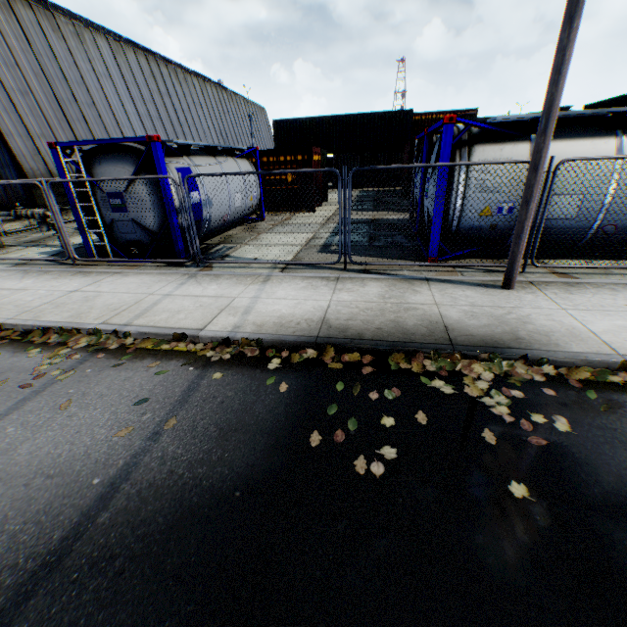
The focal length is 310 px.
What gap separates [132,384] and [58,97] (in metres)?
24.1

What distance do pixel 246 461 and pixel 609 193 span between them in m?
8.41

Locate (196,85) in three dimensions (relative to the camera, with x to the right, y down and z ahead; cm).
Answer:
(-1286, -2502, 3444)

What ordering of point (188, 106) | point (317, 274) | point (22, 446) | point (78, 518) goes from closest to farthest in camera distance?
point (78, 518)
point (22, 446)
point (317, 274)
point (188, 106)

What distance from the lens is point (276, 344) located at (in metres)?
4.60

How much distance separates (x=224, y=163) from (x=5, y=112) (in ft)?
48.0

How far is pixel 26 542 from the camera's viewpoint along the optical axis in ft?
7.73

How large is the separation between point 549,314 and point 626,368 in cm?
130

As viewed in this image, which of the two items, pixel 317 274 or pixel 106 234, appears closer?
pixel 317 274

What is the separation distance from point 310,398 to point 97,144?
829 centimetres

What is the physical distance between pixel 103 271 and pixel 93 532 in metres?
7.29

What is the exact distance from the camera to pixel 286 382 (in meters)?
3.96

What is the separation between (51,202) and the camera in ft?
26.3

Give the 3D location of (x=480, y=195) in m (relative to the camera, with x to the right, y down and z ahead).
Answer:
(3.64, -2.57, 6.82)

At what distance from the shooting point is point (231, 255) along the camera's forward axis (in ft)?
29.6

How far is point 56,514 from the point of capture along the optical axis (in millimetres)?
2537

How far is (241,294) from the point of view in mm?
6215

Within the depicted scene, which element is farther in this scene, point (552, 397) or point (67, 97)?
point (67, 97)

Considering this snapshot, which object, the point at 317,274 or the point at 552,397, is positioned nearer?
the point at 552,397

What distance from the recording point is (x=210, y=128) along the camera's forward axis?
35.8m

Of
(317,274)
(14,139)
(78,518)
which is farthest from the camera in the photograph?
(14,139)

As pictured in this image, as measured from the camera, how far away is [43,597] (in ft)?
6.71

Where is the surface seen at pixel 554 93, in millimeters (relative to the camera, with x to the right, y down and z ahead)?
(3493, -3182, 4535)
